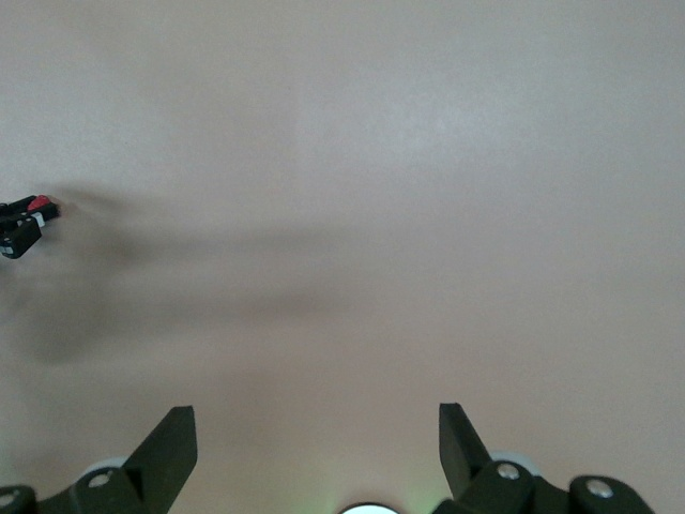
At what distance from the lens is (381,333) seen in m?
0.639

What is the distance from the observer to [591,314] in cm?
61.8

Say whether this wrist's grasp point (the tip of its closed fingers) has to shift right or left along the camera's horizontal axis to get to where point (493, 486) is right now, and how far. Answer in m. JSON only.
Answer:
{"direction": "right", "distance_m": 0.046}

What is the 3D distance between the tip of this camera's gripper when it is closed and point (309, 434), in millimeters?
567

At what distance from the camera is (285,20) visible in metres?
0.549

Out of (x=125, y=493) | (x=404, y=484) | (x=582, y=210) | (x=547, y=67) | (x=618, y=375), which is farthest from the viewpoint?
(x=404, y=484)

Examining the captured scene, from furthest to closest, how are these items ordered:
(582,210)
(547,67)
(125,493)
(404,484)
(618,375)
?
(404,484), (618,375), (582,210), (547,67), (125,493)

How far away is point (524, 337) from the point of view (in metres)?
0.631

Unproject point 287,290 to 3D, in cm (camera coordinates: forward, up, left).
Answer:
(63.0, -4.9, 8.8)

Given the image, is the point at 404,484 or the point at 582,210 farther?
the point at 404,484

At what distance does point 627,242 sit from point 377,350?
398 millimetres

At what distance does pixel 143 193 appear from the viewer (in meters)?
0.607

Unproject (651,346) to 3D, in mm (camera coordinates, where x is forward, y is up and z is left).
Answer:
(624, -133, -465)

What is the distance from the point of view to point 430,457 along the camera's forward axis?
0.681 meters

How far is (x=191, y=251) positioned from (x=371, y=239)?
272mm

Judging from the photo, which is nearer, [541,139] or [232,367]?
[541,139]

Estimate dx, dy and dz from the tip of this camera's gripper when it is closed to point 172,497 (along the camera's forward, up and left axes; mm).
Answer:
(-35, -15, 43)

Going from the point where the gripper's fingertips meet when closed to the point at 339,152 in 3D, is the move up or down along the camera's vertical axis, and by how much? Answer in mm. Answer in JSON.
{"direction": "up", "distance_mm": 209}

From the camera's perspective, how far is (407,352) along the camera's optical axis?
25.34 inches

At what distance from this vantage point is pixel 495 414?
66.0cm

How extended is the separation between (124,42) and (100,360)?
0.482 m

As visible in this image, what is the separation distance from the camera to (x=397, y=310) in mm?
630

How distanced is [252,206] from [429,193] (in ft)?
0.843

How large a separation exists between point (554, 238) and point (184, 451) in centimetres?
58.9

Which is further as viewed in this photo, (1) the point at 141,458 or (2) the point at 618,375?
(2) the point at 618,375

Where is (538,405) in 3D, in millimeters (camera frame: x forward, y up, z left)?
(653, -233, -307)

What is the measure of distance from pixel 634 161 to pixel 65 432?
0.981 m
